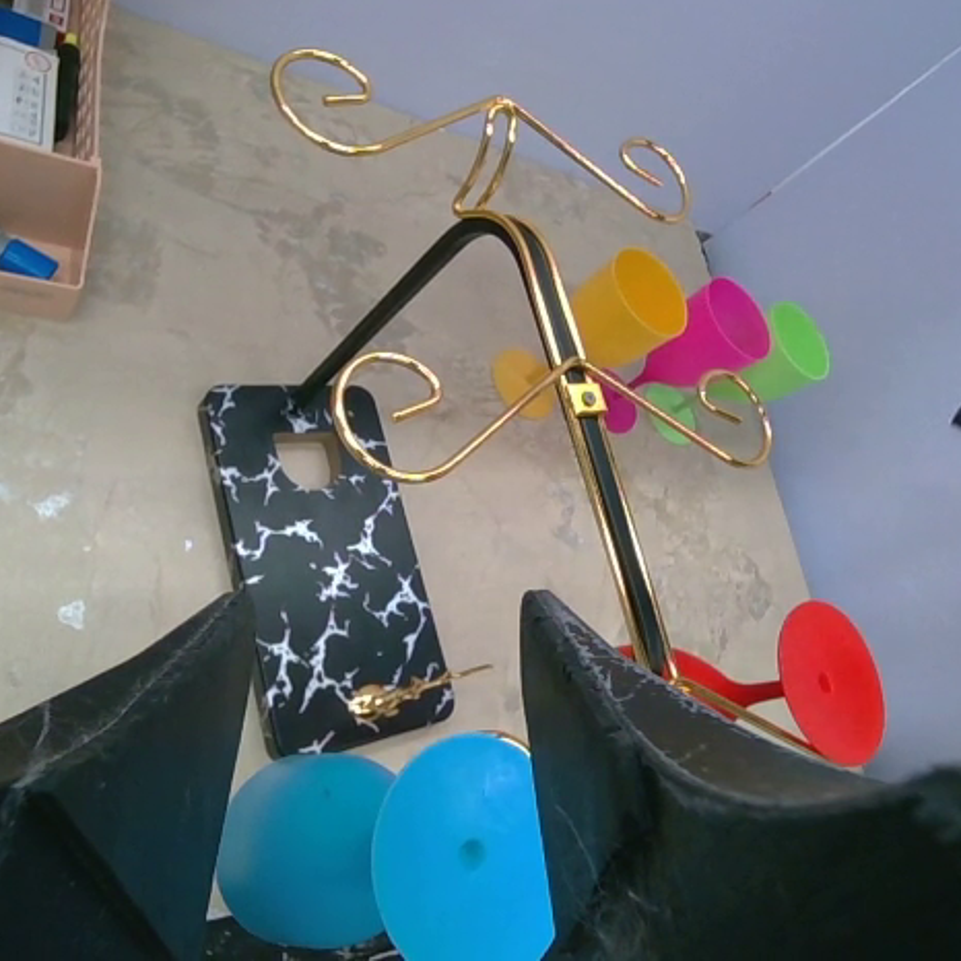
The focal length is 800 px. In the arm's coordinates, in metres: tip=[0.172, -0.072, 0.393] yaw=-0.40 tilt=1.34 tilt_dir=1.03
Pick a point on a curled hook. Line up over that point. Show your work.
Curled hook: pixel (500, 106)
Where the gripper would land: (49, 788)
Error right in the image ~ 0.103 m
Error up in the image ~ 0.300 m
Image right, in the arm's axes = (cos(yaw), sin(yaw)) = (cos(-0.40), sin(-0.40)) = (0.921, -0.389)
Image up, in the arm's axes = (-sin(yaw), cos(yaw)) = (0.389, 0.921)
Move = error right * image right + error up * image up = 0.103 * (0.921, -0.389) + 0.300 * (0.389, 0.921) = (0.212, 0.236) m
Goal = tip + move = (0.172, -0.072) + (0.212, 0.236) = (0.384, 0.164) m
Distance to move = sqrt(0.212**2 + 0.236**2) = 0.317 m
Lined up to begin with (within 0.02 m)? 0.317 >= 0.02, so no
